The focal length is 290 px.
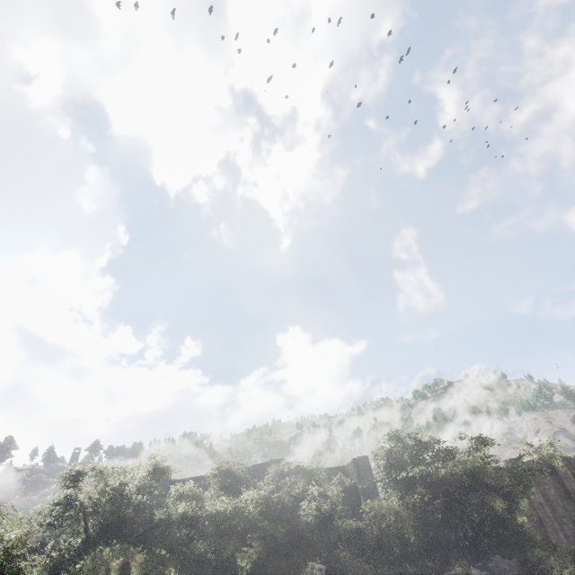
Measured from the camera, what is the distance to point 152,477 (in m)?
12.6

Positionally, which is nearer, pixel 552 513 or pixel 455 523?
pixel 455 523

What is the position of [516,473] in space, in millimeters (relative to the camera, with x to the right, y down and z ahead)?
(13359, 10839, 16797)

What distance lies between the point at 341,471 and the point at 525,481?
859 inches

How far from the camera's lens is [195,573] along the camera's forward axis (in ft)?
42.8

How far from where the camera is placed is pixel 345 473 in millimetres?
33406

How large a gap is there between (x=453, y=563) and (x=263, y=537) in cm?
968

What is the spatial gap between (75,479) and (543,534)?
41743mm

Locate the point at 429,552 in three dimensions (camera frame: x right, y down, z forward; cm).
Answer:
(875, 1636, 1778)

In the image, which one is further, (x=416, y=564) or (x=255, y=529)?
(x=416, y=564)

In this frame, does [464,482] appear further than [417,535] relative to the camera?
No

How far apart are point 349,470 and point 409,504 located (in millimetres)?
19440

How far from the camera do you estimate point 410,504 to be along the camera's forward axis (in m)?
15.5

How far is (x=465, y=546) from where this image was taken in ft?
52.1

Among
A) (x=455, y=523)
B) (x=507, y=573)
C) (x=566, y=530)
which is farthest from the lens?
(x=566, y=530)

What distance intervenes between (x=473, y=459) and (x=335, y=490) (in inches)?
321

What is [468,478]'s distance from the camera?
15992mm

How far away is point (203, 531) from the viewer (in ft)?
40.3

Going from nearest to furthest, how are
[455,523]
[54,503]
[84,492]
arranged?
[54,503], [84,492], [455,523]

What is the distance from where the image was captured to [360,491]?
28.9 m

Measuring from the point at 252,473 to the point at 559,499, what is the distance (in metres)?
32.8

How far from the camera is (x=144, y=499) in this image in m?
14.1

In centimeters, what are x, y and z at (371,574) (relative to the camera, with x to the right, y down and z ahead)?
(431, 1473, 1475)
